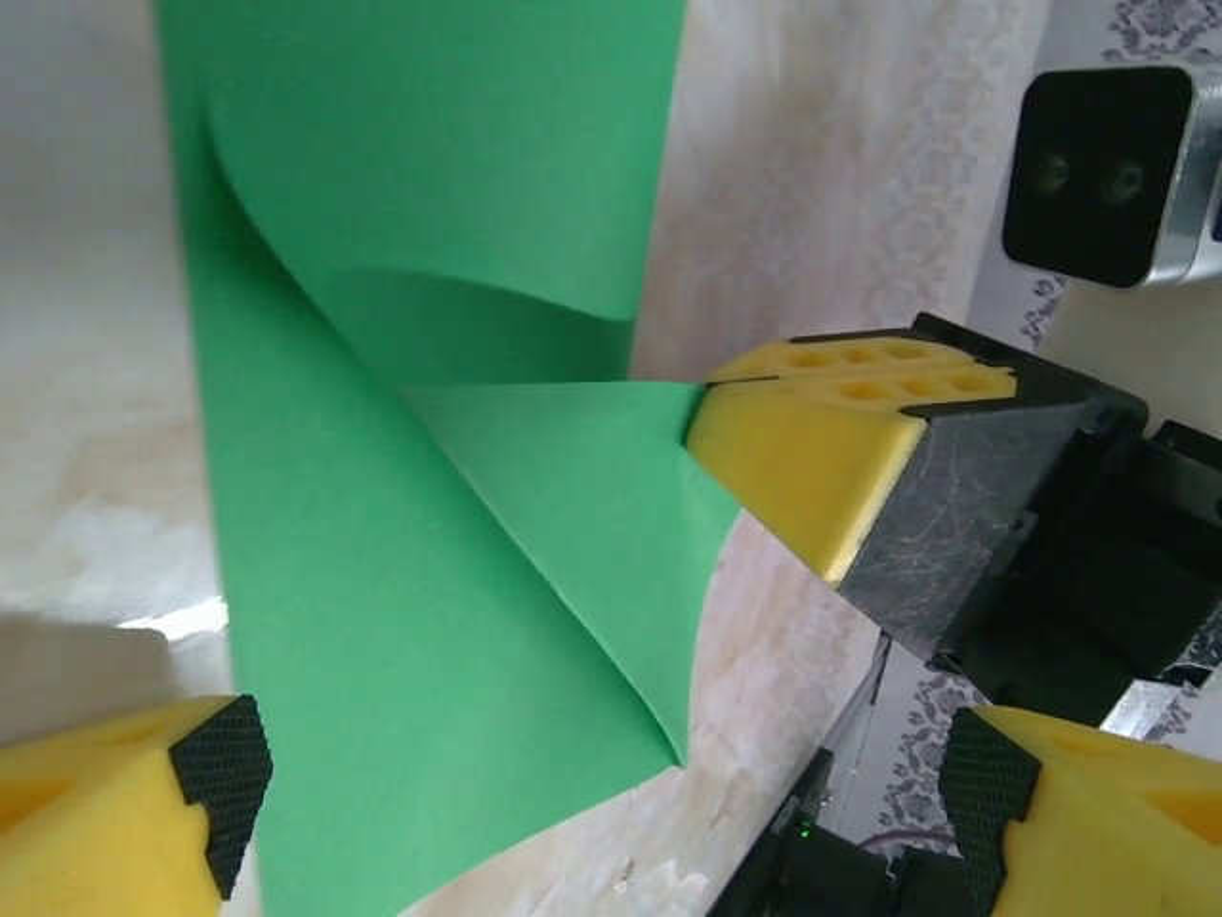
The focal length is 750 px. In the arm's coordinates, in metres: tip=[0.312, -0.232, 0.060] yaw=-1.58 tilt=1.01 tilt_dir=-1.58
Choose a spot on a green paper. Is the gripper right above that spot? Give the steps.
Green paper: pixel (440, 631)
Going straight down, the gripper lands at: (351, 615)
Error right in the image ≈ 0.017 m
Error up in the image ≈ -0.015 m
Image right, in the arm's axes = (cos(yaw), sin(yaw)) = (cos(-1.58), sin(-1.58)) = (-0.009, -1.000)
Image up, in the arm's axes = (-sin(yaw), cos(yaw)) = (1.000, -0.009)
Move = error right × image right + error up × image up = 0.017 × (-0.009, -1.000) + (-0.015) × (1.000, -0.009) = (-0.015, -0.017) m
New position = tip + move = (0.312, -0.232) + (-0.015, -0.017) = (0.297, -0.249) m
Distance to move = √((-0.015)² + (-0.017)²) = 0.023 m
Lined up (within 0.02 m)? 0.023 ≥ 0.02, so no
